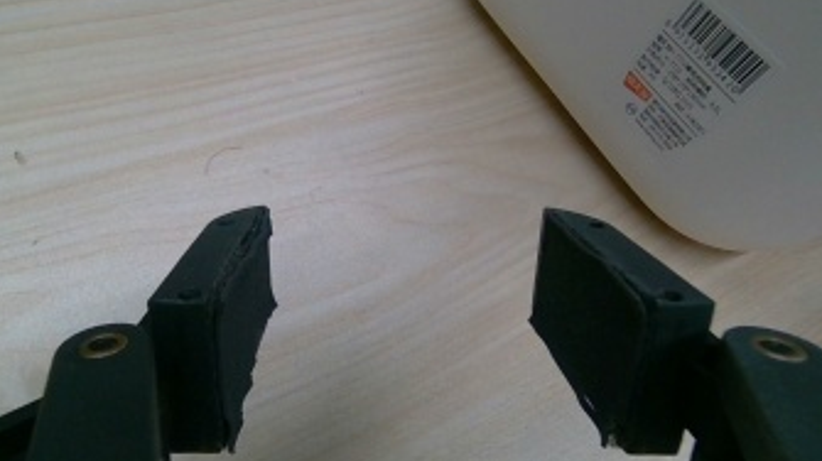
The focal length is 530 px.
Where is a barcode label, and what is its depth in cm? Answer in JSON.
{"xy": [722, 45], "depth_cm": 12.6}
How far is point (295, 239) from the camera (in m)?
0.152
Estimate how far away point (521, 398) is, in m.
0.138
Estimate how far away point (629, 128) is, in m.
0.157
